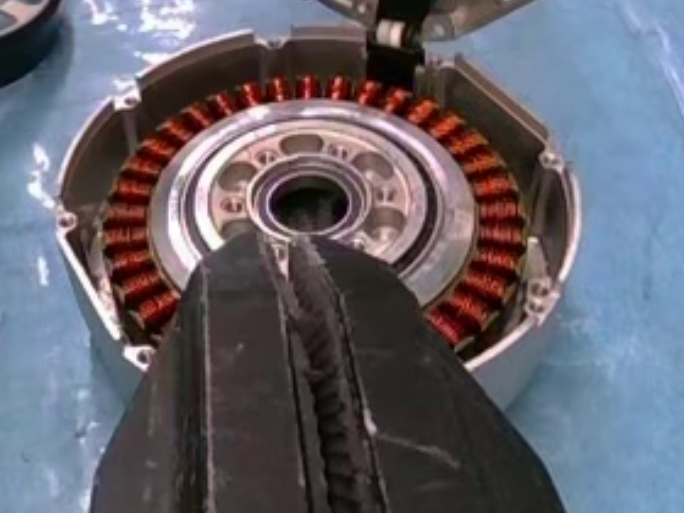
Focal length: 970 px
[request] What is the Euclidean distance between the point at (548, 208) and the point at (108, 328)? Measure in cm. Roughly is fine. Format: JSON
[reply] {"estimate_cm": 8}
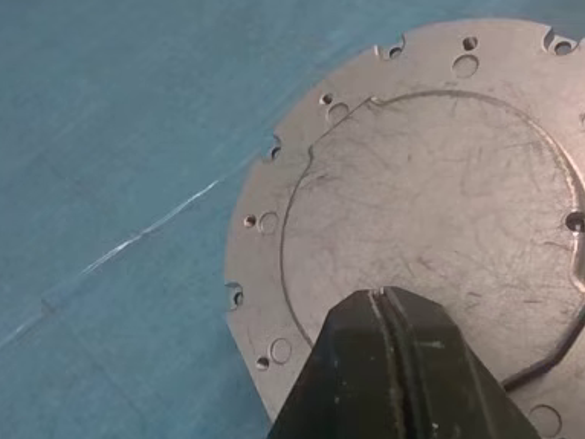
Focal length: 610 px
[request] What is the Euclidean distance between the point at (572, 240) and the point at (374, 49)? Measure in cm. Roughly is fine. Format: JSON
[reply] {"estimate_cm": 6}
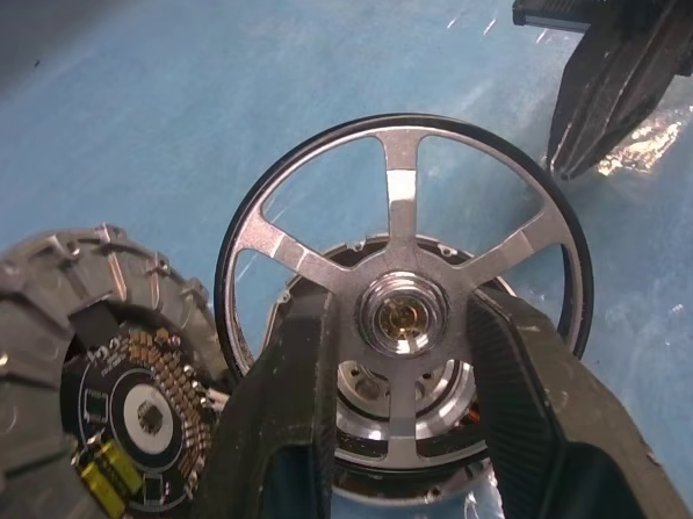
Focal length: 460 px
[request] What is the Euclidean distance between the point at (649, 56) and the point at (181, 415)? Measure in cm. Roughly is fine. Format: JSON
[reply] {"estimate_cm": 18}
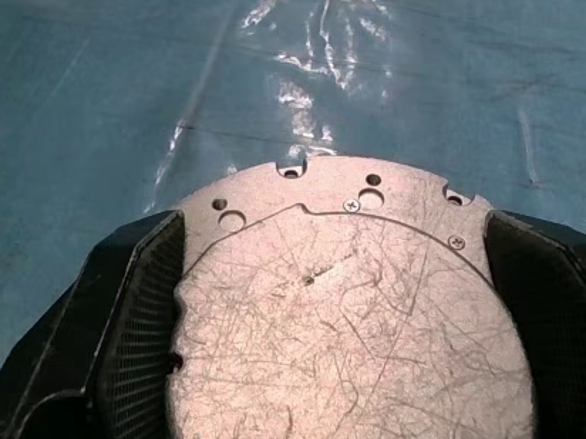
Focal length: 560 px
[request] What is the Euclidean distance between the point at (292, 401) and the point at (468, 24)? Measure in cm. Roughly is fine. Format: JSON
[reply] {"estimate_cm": 16}
